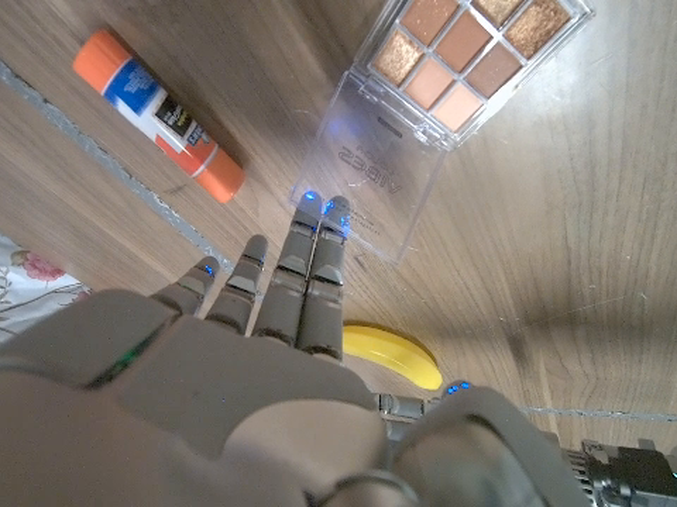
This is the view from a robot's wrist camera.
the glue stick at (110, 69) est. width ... 2.4 centimetres
